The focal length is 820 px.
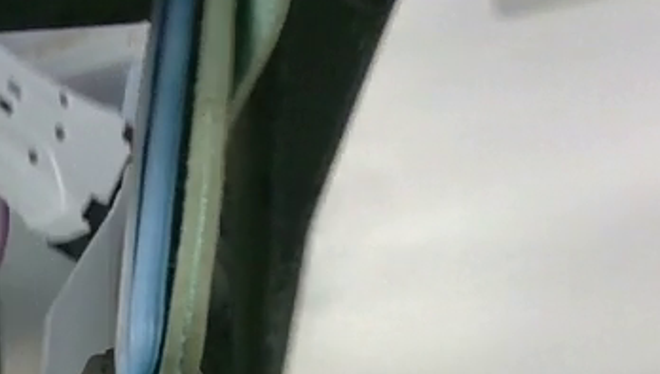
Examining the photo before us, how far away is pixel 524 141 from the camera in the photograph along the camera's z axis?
1.762 ft

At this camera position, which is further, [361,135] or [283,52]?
[361,135]

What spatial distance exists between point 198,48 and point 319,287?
16.77 inches

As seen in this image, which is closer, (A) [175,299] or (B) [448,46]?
(A) [175,299]

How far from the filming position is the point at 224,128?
0.091 metres

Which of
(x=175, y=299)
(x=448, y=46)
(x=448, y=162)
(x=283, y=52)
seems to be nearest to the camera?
(x=175, y=299)

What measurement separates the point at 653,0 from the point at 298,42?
50.9 cm

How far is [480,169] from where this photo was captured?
1.750 feet

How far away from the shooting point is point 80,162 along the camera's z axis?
39.3 centimetres

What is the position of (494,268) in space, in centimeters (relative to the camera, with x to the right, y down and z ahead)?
(9.0, 4.7, 49.2)

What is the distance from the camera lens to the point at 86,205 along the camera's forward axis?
39.0 cm

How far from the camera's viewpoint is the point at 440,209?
1.720ft

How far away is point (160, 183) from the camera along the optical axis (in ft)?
0.289

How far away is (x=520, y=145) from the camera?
1.755 feet

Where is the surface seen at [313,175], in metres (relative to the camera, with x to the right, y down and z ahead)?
(-0.003, -0.002, 0.123)

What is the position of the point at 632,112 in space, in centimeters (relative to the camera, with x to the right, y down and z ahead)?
(17.0, -4.0, 52.8)

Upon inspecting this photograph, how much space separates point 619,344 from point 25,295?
1.281 ft

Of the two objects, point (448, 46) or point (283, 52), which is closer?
point (283, 52)

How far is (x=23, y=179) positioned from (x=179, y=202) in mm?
320

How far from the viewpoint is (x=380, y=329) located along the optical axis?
0.488 metres

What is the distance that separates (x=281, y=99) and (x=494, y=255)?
0.397m

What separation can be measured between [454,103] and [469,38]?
0.055 m

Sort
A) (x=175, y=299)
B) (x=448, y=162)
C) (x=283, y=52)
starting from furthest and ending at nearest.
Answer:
(x=448, y=162) → (x=283, y=52) → (x=175, y=299)
